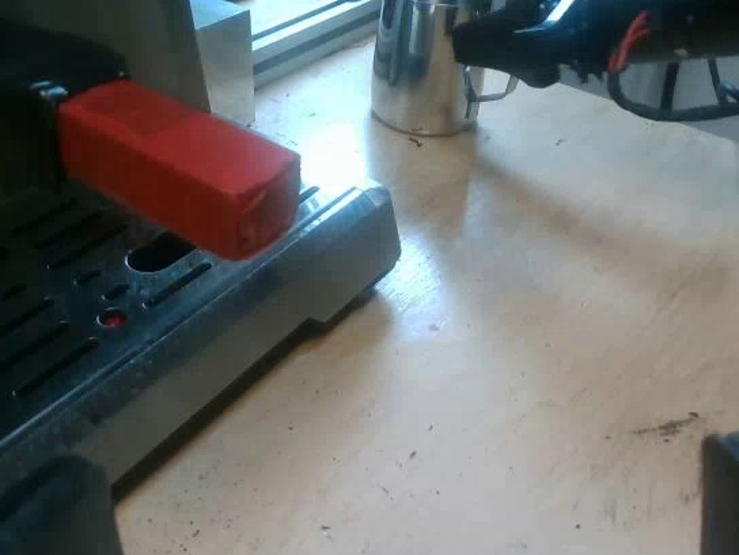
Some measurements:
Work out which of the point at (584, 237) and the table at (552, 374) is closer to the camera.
table at (552, 374)

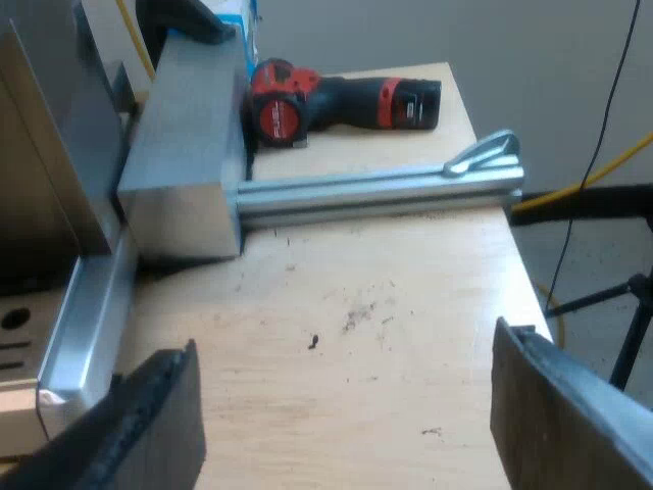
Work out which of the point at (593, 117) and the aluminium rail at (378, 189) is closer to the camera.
aluminium rail at (378, 189)

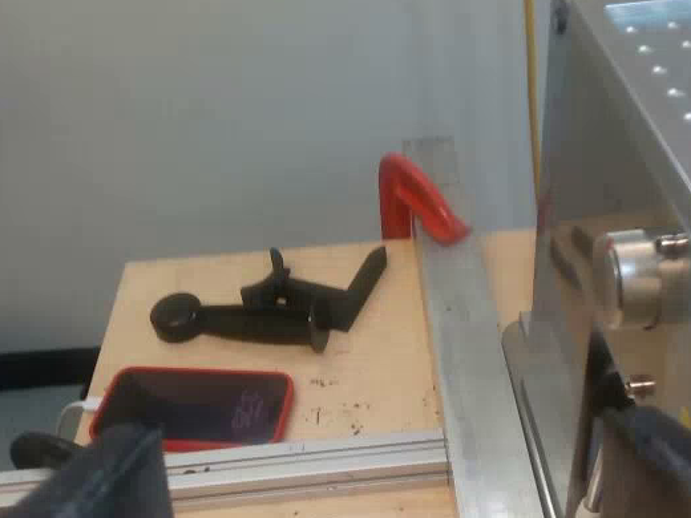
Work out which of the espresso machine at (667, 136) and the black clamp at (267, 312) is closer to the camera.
espresso machine

